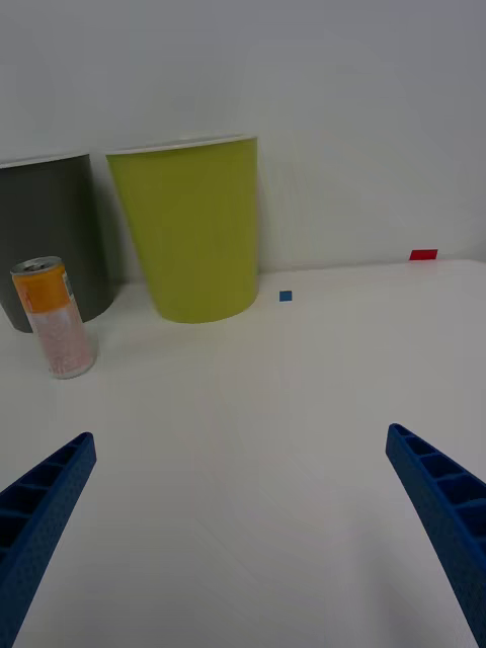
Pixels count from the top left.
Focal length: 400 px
* **the can actual length:** 14.0 centimetres.
* **the light green bin located at (190,229) width:** 17.4 centimetres.
* **grip width for the can:** 5.0 centimetres.
* **camera proximity the gray bin located at (50,237) vs the can:** The can.
* **the light green bin located at (190,229) depth estimate:** 48.0 centimetres.
